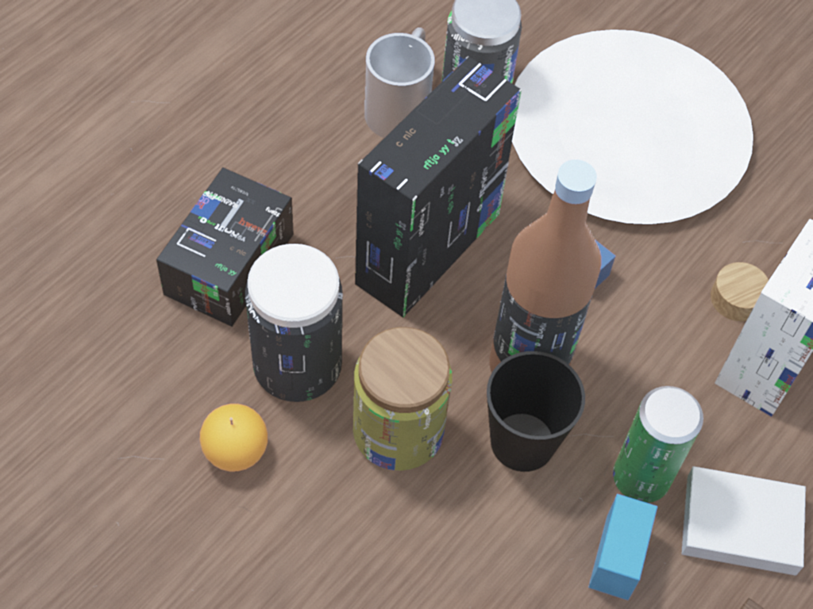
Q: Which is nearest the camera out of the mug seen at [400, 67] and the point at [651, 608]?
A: the point at [651, 608]
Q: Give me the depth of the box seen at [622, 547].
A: 3.8 ft
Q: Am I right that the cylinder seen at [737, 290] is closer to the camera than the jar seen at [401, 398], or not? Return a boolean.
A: false
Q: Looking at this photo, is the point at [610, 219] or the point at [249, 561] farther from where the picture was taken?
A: the point at [610, 219]
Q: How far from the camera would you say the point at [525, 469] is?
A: 4.0 ft
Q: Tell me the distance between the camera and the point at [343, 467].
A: 4.0 ft
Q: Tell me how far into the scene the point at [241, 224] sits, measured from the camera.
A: 4.2 ft
